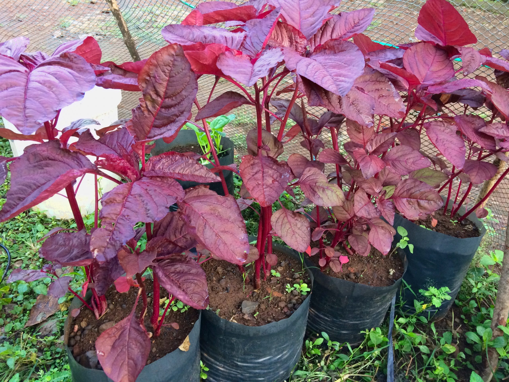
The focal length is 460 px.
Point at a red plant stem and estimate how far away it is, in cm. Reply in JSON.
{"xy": [287, 113], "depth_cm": 78.1}
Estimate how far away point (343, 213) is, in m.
0.956
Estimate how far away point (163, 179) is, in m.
0.657
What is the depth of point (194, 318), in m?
0.921
